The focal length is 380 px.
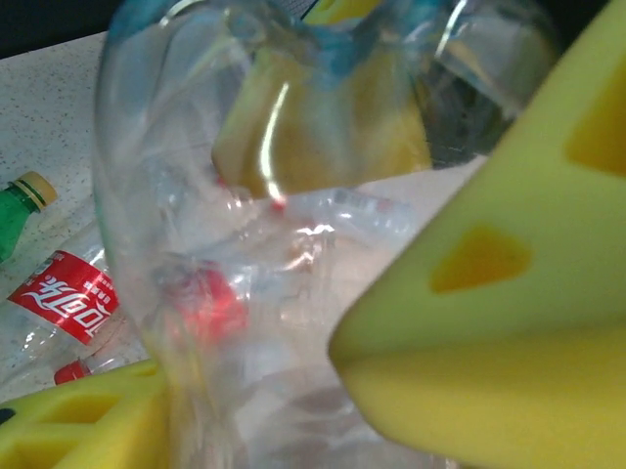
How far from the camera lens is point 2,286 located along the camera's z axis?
12.01 inches

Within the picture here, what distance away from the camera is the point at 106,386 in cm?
7.2

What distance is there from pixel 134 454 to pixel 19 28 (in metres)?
0.510

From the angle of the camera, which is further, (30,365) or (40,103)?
(40,103)

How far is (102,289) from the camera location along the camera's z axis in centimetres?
27.7

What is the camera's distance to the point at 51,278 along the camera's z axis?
0.858 feet

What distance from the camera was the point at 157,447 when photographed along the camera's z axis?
75 mm

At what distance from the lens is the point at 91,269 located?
0.273 meters

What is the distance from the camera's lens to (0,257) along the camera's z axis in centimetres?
28.9

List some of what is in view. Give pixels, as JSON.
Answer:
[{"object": "clear bottle", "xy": [245, 244]}]

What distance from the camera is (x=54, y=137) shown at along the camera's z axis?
1.245ft

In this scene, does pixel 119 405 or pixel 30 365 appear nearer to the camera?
pixel 119 405

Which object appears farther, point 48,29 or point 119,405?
point 48,29

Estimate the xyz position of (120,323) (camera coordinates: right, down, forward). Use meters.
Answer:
(-0.157, 0.074, 0.310)

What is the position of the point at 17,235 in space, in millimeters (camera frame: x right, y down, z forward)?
(-238, 2, 303)

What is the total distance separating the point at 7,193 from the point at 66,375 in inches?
6.11

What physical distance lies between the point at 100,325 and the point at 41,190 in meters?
0.126

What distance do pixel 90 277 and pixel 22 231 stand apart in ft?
0.378
